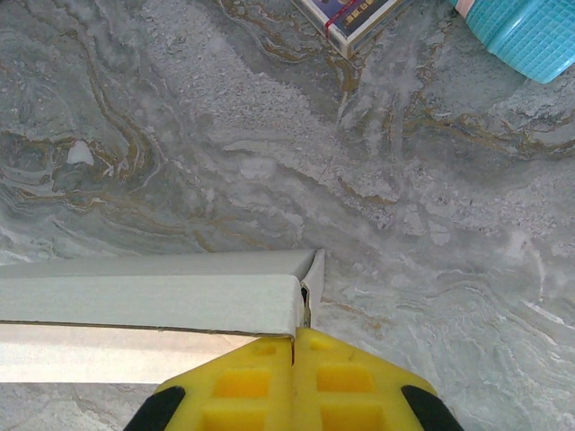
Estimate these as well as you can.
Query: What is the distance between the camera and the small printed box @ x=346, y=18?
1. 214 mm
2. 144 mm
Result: 1
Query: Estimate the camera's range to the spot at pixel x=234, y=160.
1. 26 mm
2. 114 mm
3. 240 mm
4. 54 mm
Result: 3
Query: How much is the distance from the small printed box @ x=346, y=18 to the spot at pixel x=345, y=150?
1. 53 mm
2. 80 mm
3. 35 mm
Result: 2
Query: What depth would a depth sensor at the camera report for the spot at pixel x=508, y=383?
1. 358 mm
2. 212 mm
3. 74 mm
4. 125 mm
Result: 2
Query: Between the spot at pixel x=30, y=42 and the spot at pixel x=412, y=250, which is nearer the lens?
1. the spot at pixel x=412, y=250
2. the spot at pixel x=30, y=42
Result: 1
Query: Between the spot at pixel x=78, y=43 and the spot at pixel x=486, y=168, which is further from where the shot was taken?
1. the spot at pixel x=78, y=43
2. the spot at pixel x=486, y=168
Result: 1
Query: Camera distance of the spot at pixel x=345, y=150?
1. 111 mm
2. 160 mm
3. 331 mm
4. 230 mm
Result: 4
